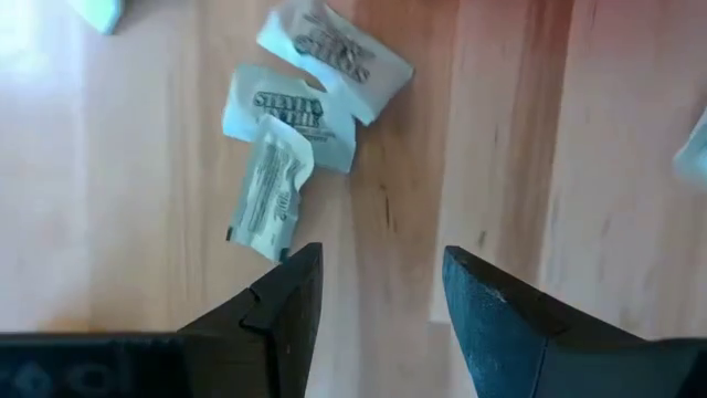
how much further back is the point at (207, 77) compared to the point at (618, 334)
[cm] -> 10.8 cm
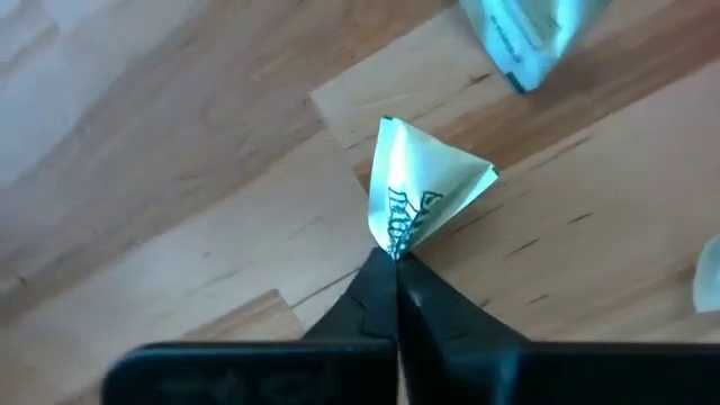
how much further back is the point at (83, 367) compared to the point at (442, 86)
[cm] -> 3.2 cm
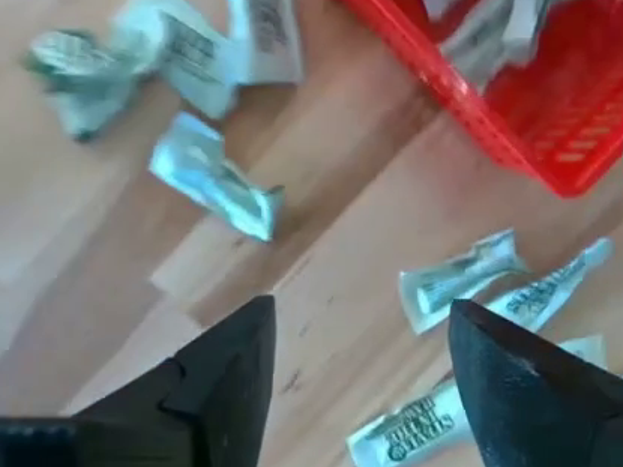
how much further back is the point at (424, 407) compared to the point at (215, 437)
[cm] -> 15.6 cm
